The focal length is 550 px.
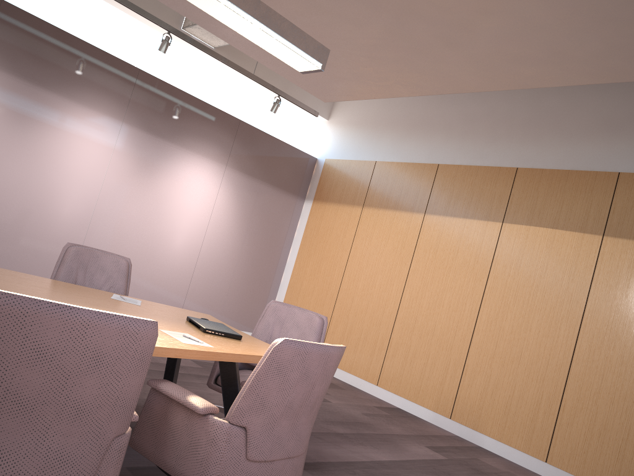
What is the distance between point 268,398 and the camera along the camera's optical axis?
6.63ft

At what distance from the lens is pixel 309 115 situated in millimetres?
8868

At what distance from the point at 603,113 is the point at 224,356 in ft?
16.5

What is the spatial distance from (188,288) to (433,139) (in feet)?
12.7

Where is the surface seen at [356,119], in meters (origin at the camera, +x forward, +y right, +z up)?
(8.37, 0.61, 1.81)

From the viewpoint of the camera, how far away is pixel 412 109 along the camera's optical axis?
761 cm

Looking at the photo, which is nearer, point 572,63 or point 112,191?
point 572,63

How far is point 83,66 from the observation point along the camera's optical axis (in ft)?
20.6

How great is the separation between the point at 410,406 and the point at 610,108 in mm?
3913

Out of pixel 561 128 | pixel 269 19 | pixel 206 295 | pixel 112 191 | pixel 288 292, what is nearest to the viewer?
pixel 269 19

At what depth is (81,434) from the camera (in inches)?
57.9

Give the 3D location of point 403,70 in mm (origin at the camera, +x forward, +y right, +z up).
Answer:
(4677, 736, 1427)

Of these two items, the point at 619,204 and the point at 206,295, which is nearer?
the point at 619,204

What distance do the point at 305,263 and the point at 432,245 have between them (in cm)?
225

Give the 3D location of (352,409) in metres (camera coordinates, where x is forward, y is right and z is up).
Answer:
(5.70, 0.37, -1.78)

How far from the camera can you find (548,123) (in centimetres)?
611

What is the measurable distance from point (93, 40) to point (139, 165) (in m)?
1.57

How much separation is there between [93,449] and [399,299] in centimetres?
568

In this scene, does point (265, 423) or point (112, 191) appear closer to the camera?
point (265, 423)

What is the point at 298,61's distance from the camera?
10.8 feet

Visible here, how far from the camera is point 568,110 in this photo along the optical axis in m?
5.99

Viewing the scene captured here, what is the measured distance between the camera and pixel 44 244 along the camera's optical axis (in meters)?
6.26

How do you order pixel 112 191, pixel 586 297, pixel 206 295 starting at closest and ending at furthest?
1. pixel 586 297
2. pixel 112 191
3. pixel 206 295
